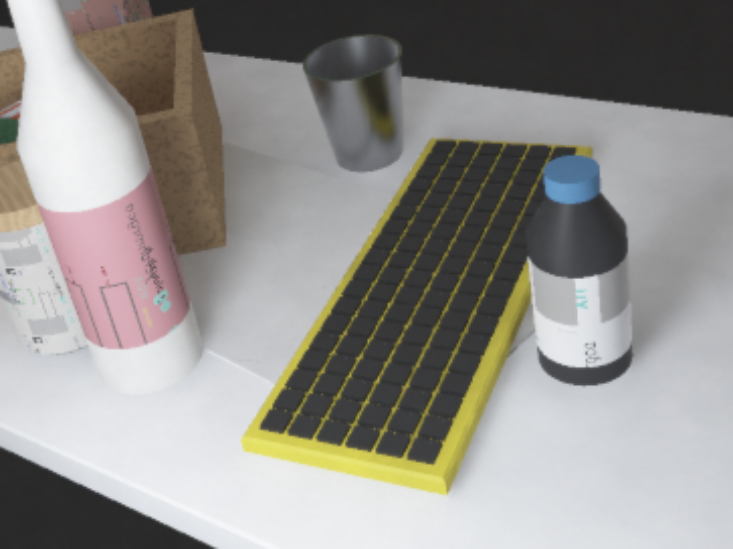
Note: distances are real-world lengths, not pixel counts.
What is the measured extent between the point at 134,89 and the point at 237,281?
0.838 feet

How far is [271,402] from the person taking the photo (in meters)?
0.73

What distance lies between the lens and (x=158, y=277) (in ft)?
2.39

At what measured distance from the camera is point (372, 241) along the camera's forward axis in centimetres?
85.2

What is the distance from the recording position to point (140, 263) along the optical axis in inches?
28.05

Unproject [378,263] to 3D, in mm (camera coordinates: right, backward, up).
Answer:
(8, -824, 8)

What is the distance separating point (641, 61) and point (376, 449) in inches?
83.00

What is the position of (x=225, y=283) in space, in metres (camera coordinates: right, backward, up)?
(-0.106, -0.856, -0.007)

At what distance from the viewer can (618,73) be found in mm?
2590

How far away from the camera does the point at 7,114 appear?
0.92 metres

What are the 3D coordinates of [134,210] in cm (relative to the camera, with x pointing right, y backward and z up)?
(-14.2, -69.5, 3.9)

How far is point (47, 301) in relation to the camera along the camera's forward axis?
77.9 centimetres

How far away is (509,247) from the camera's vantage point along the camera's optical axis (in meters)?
0.82

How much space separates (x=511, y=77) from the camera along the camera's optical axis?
2.65 metres

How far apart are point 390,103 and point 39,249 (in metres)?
0.32
